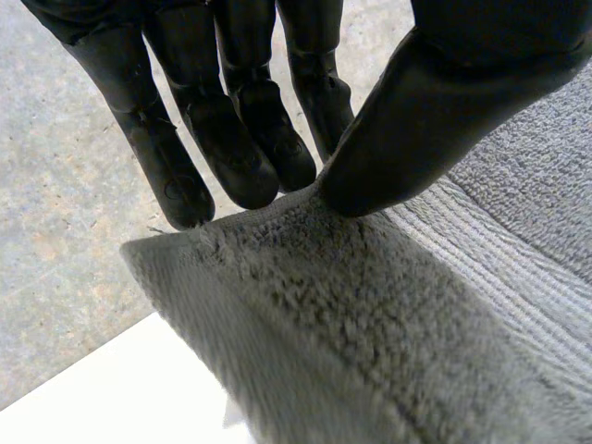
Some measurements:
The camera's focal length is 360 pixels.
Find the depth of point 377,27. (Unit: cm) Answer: 76.5cm.
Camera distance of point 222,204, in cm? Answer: 58.4cm.
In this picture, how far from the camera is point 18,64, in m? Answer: 0.456m.
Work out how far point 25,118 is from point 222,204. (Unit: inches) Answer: 11.0in.
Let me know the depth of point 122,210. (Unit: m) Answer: 0.513m.
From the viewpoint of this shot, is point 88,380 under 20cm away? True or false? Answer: False.
